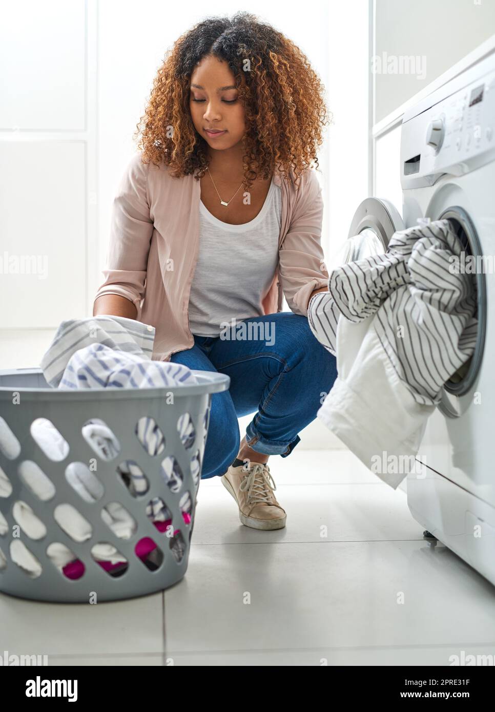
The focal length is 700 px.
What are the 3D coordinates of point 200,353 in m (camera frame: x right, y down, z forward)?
(-0.09, 0.00, 1.38)

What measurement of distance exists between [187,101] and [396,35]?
86 centimetres

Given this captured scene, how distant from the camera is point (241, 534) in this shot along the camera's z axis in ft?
4.44

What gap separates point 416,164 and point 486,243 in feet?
1.12

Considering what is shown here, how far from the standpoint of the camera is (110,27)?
7.15ft

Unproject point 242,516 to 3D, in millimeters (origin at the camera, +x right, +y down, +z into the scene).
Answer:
(-10, 325, 1413)

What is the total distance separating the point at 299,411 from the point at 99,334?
0.51 m

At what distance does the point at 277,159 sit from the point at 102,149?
0.94 metres

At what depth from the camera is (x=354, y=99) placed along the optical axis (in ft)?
6.98

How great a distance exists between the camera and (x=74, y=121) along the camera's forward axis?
7.04 ft

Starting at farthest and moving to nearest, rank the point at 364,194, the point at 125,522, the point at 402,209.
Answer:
the point at 364,194, the point at 402,209, the point at 125,522

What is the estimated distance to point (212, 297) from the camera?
1.45 metres

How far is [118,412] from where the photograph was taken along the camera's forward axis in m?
0.90

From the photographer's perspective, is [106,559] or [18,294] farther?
[18,294]

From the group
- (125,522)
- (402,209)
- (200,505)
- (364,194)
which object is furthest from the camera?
(364,194)

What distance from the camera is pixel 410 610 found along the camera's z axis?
38.1 inches

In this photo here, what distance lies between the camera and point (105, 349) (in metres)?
0.98

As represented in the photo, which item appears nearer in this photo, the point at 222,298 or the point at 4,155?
the point at 222,298

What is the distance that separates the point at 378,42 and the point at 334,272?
1.19 metres

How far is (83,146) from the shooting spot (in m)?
2.15

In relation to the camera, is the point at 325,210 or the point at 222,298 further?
the point at 325,210

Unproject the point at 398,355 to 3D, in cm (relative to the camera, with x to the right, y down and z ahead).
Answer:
(22, 0, 101)

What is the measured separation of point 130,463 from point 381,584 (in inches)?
17.3
